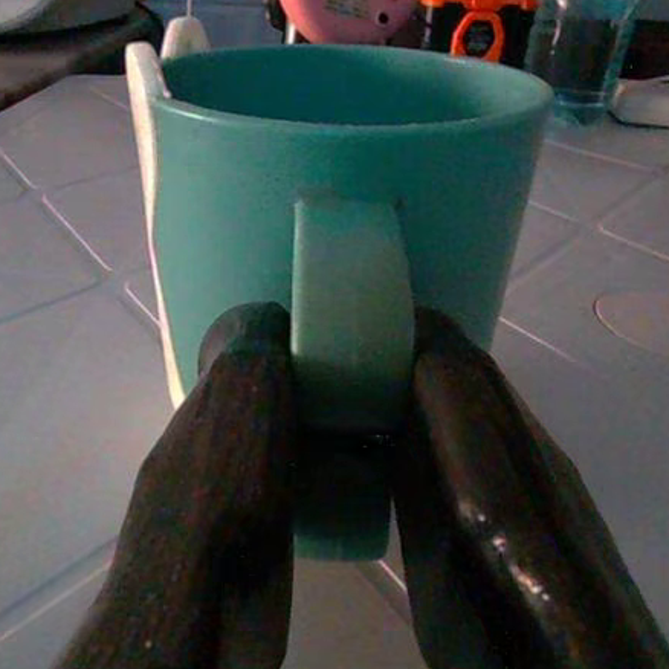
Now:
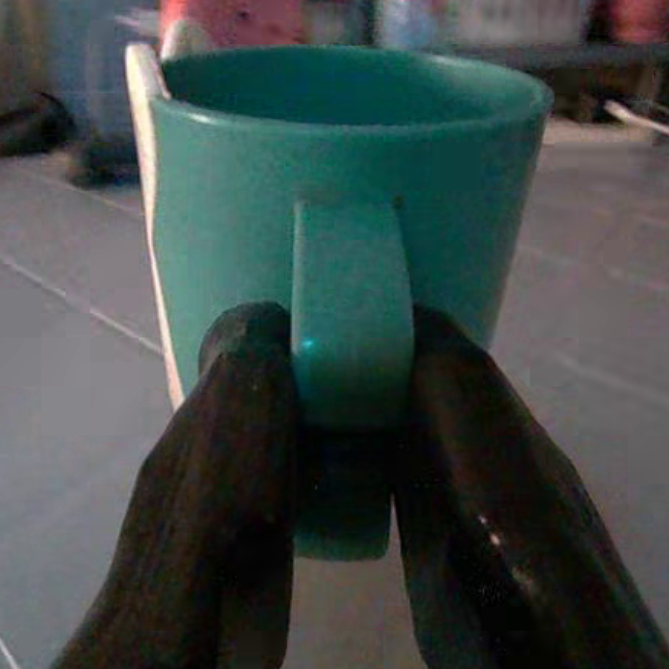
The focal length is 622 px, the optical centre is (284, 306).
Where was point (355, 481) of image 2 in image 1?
on the gripper
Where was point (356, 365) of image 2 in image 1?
moved
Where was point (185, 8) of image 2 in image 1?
out of view
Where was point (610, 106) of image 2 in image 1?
out of view
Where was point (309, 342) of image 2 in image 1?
moved
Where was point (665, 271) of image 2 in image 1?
out of view
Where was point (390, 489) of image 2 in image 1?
on the gripper
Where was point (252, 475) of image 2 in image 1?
on the gripper
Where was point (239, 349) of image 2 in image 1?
on the gripper
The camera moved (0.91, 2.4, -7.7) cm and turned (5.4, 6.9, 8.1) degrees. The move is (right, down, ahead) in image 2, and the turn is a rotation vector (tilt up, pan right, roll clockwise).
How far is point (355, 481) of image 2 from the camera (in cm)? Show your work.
Same point in image 1: it moves with the camera, so can't triangulate
Depth by eye: about 8.0 cm
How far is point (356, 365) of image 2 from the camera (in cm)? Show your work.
Same point in image 1: it moved, so can't triangulate
Depth by eye: about 7.1 cm
